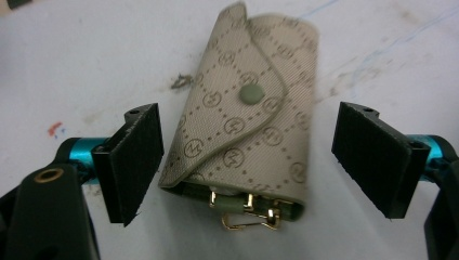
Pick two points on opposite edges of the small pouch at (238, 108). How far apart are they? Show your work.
Real span: about 5.6 cm
Edge pixels: (190, 92), (308, 132)
Span in the image = sqrt((308 - 190)^2 + (132 - 92)^2) = 125 px
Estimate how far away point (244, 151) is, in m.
0.092
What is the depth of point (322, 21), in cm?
15.9
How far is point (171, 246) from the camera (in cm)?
10.4
